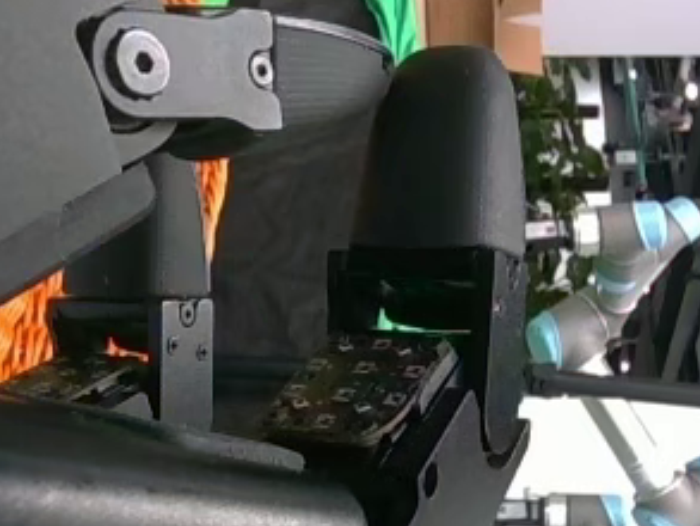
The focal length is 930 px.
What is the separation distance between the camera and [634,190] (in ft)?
14.623

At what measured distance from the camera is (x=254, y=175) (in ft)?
3.307

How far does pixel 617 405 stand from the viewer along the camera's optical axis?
1861 mm

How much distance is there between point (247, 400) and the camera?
86.9 cm

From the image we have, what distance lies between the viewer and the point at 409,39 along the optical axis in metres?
1.150

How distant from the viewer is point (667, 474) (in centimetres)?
182.8

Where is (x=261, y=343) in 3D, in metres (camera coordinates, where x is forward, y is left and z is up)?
(0.905, 0.085, -0.078)

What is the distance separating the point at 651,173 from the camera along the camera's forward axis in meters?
4.460

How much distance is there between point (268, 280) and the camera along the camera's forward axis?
0.942m

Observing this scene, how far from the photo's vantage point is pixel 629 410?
6.110 ft
